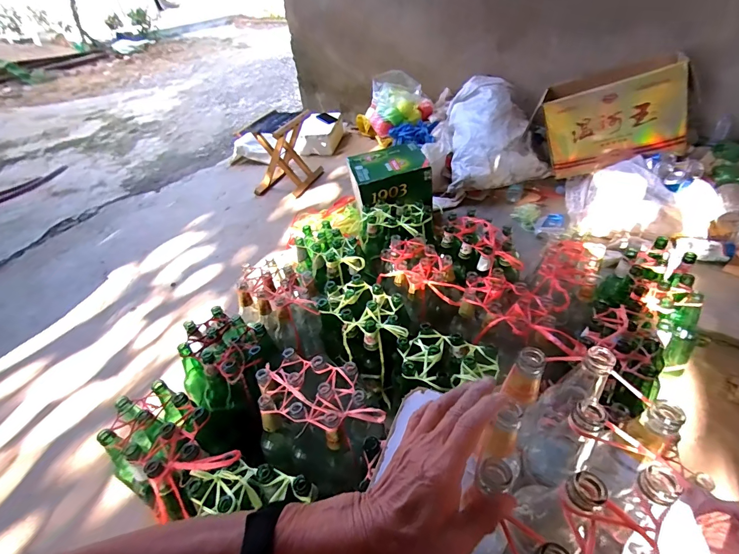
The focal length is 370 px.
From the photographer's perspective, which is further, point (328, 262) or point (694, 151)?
point (694, 151)

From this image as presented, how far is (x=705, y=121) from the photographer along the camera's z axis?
1361mm

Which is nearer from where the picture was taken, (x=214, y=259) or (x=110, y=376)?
(x=110, y=376)

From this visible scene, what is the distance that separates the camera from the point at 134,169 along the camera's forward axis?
2.396 m

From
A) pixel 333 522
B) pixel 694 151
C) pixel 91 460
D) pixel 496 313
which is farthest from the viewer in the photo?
pixel 694 151

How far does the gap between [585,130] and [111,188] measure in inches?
91.70

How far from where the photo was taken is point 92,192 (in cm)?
206.9

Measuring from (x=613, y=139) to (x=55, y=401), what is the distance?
1.922m

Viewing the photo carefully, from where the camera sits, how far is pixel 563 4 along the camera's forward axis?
1424mm

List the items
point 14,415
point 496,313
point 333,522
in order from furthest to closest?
point 14,415
point 496,313
point 333,522

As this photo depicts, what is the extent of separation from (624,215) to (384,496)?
127.5 centimetres

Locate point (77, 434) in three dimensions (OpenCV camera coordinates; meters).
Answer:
(-0.741, 0.400, 0.942)

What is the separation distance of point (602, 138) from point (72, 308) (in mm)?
1982

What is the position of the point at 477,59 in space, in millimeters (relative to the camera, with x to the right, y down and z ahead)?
(509, -1025, 1750)

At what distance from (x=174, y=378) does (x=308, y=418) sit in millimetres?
628

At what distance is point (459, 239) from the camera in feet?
3.394

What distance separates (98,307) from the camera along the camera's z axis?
141.7cm

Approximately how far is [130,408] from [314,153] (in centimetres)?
167.1

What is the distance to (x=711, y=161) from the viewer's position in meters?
1.247

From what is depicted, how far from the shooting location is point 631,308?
2.586ft

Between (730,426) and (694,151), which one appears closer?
(730,426)

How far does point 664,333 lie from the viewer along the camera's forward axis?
28.47 inches

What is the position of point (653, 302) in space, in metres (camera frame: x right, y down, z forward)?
(0.604, 0.054, 0.790)
